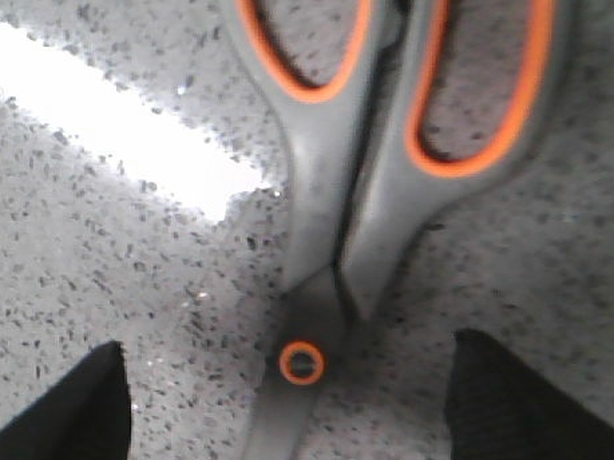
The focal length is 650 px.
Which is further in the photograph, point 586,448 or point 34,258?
point 34,258

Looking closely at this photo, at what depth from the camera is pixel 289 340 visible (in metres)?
0.16

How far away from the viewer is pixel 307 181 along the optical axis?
0.15 metres

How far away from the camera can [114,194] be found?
0.528 ft

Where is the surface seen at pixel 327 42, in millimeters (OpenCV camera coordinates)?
(5, -44, 152)

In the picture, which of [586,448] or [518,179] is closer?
[586,448]

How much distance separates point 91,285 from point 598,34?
0.13 meters

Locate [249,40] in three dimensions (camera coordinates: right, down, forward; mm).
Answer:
(-13, -42, 144)

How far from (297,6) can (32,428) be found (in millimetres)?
107

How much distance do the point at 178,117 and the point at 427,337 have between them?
8.1cm

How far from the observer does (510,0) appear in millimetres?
147

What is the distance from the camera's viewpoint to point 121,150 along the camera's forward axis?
0.520ft

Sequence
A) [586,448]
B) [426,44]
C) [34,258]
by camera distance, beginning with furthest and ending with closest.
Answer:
[34,258]
[426,44]
[586,448]

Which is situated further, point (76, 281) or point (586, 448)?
point (76, 281)

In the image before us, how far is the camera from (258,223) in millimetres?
160

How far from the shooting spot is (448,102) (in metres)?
0.15

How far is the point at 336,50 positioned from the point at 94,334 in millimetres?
93

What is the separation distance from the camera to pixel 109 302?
0.544 feet

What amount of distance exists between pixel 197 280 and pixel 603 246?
97mm

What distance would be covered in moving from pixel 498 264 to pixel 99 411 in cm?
10.0

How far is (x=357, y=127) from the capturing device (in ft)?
0.49

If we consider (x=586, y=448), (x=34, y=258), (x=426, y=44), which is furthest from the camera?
(x=34, y=258)

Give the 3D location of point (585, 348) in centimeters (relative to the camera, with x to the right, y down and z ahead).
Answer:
(6.6, 2.8, 15.9)
